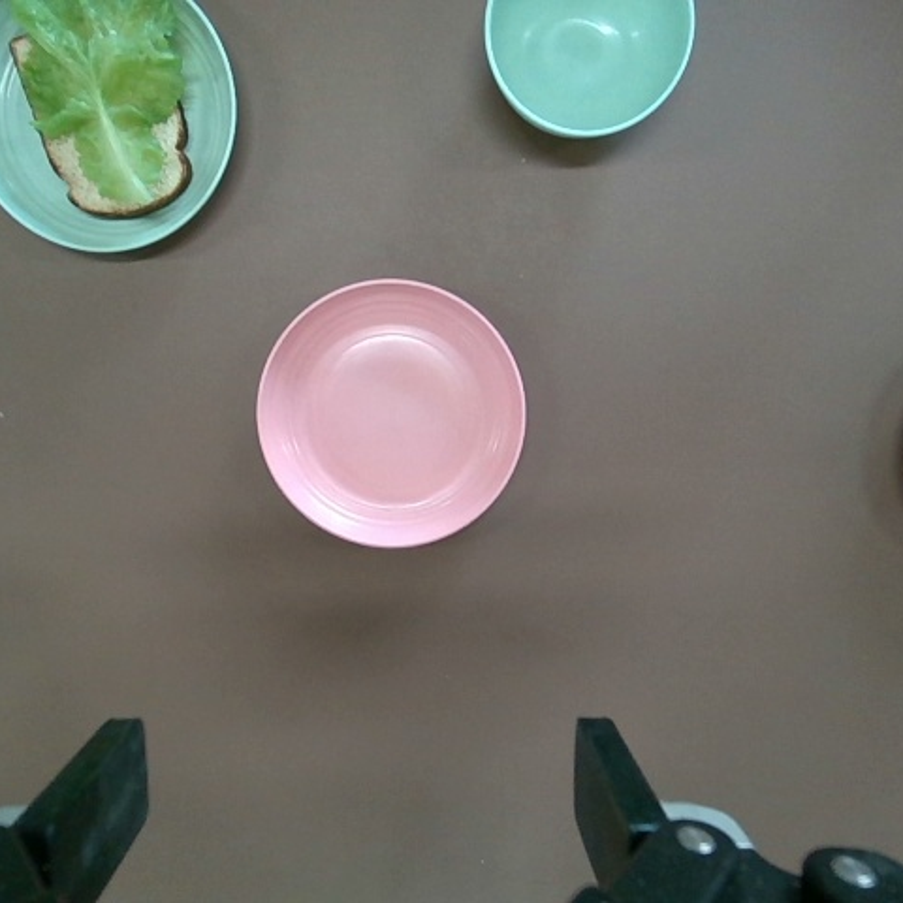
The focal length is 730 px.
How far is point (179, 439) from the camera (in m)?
0.574
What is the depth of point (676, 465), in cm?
56.0
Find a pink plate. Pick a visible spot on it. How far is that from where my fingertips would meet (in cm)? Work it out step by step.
Where the fingertips would meet: pixel (362, 735), depth ~ 16.4 cm
Pink plate: pixel (392, 390), depth ~ 55.8 cm
Ahead = object depth - fingertip depth = 55.8 - 16.4 = 39.4 cm
Right of the fingertips ~ -0.2 cm
Down from the fingertips ~ -11.5 cm
Total distance = sqrt(ahead**2 + right**2 + down**2) = sqrt(39.4**2 + (-0.2)**2 + (-11.5)**2) = 41.0 cm
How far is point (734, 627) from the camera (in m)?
0.576
